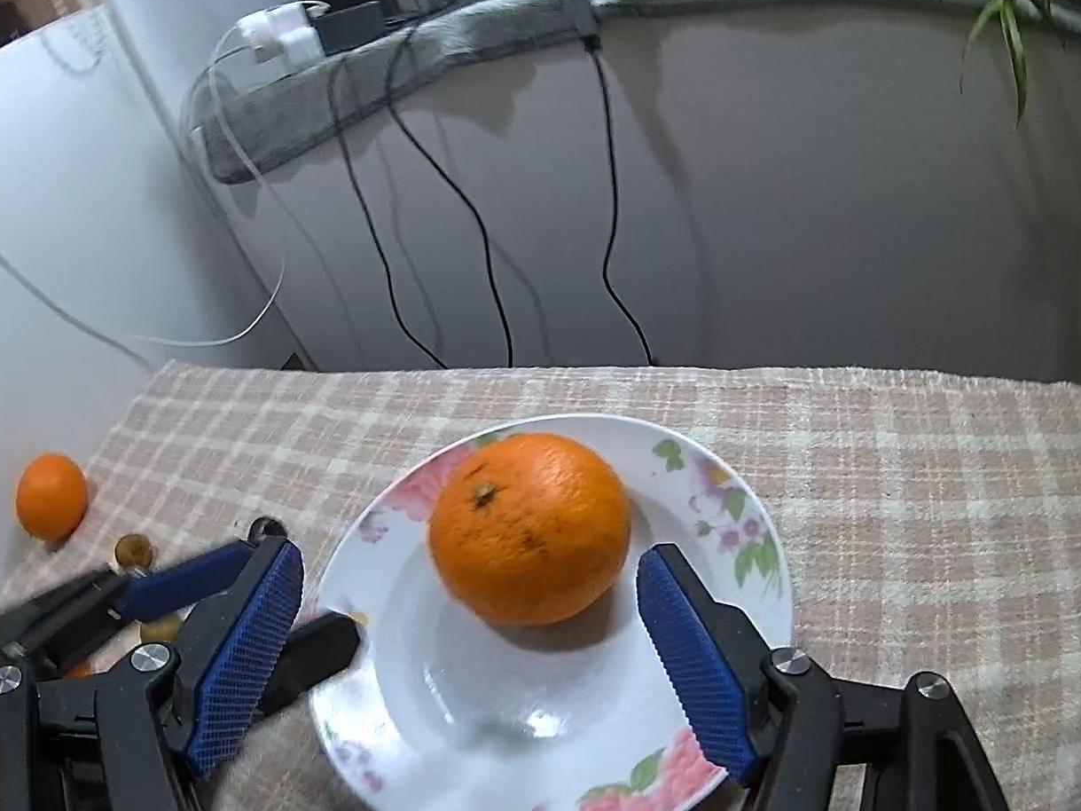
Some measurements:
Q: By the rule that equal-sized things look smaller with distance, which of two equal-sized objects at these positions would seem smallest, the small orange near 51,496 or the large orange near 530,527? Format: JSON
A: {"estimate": "the small orange"}
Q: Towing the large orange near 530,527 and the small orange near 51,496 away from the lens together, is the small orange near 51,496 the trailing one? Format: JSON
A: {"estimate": "no"}
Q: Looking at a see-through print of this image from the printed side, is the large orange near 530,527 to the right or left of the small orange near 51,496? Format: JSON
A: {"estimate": "right"}
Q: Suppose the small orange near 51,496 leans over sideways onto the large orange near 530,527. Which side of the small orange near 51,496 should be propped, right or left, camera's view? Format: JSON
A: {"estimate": "right"}
